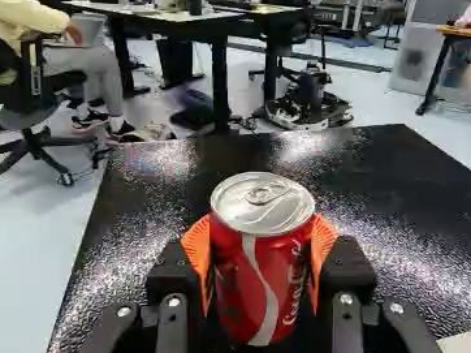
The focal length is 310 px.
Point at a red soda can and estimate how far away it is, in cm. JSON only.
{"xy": [260, 270], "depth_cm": 16.3}
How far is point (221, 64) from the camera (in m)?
2.05
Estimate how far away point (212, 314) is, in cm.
22.3
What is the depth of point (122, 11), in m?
1.69
